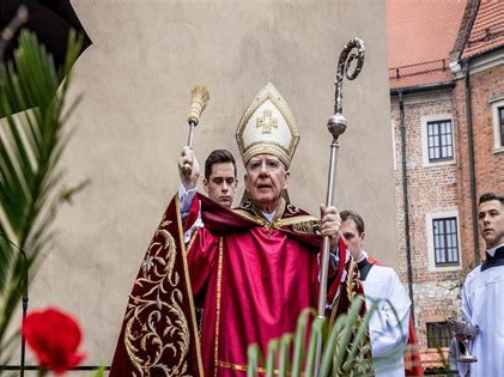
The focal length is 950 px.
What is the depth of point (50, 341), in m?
0.75
